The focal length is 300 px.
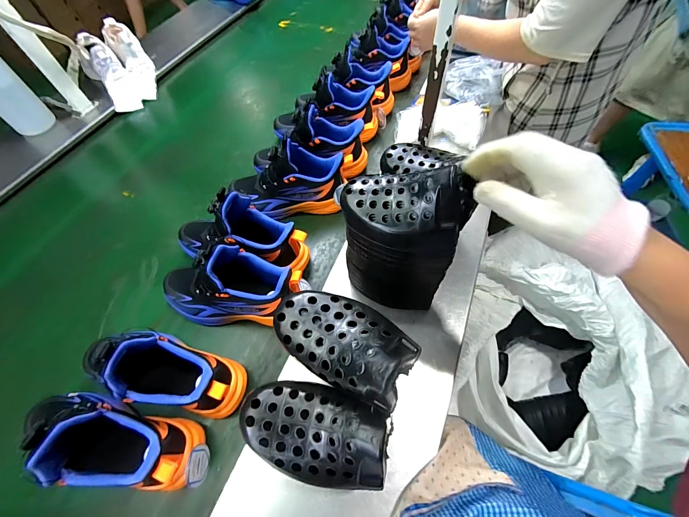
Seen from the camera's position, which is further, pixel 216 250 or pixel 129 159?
pixel 129 159

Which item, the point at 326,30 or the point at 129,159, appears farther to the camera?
the point at 326,30

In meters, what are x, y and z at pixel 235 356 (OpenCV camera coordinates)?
(-0.179, 0.162, 0.500)

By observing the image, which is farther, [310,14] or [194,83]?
[310,14]

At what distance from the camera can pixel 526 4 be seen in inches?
24.99

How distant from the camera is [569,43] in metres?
0.548

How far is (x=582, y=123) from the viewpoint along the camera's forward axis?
737 millimetres

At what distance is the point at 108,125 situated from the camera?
0.918 meters

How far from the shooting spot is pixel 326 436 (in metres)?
0.272

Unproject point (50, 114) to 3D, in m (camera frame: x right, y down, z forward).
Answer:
(-0.818, -0.401, 0.844)

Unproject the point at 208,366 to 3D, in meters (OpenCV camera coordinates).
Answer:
(-0.173, 0.137, 0.384)

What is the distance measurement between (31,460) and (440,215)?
476mm

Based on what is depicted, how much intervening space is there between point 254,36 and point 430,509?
1475 mm

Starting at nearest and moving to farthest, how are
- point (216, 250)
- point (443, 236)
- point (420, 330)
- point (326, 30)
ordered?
point (443, 236) → point (216, 250) → point (420, 330) → point (326, 30)

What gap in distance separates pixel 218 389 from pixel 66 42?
1.000 meters

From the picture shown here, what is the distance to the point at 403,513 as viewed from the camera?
1.107ft

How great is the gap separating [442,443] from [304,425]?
225 millimetres

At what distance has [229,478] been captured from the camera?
1.284 feet

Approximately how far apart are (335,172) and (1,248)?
754 millimetres

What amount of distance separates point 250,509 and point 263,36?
1.417 metres

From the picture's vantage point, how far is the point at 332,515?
0.368 m

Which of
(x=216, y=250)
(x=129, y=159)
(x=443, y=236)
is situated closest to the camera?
(x=443, y=236)

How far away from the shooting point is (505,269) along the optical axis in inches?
30.30
